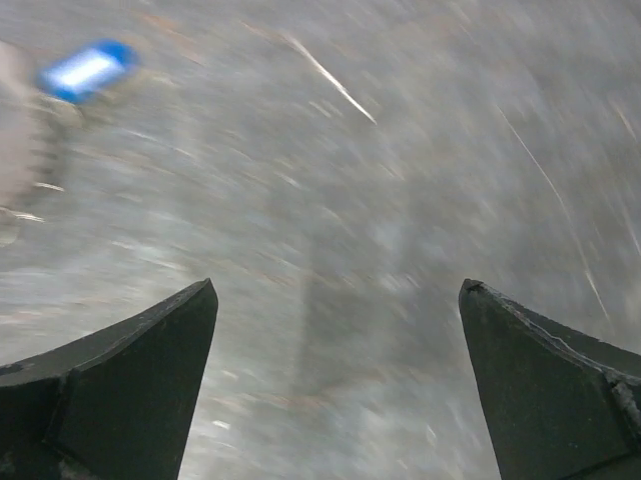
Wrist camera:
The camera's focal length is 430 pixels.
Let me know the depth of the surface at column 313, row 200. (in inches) Roughly 9 inches
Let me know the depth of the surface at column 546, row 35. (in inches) Roughly 10 inches
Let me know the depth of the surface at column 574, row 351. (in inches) Roughly 3 inches
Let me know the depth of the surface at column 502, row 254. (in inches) Roughly 9 inches
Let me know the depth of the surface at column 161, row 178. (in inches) Roughly 9 inches
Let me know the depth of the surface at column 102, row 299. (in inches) Roughly 9 inches
